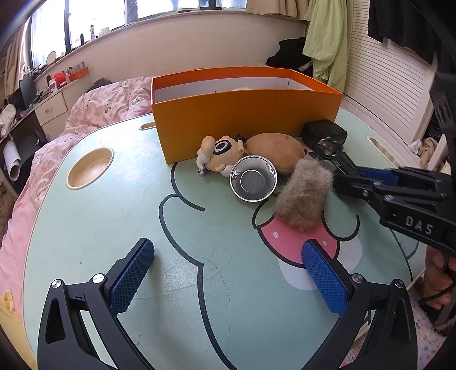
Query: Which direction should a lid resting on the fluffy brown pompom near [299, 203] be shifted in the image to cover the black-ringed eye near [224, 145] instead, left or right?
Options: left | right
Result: left
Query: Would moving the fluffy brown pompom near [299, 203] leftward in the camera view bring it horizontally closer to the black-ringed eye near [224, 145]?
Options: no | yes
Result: yes
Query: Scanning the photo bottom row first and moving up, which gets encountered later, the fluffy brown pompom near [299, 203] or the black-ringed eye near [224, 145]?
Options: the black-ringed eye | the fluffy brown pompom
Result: the black-ringed eye
